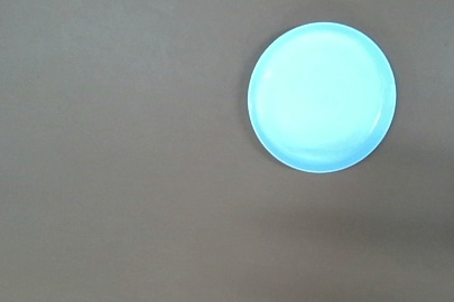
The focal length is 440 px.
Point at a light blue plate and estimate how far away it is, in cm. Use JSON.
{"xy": [321, 92], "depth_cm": 55.4}
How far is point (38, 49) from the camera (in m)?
0.550
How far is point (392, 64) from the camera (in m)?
0.552
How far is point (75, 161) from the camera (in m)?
0.584
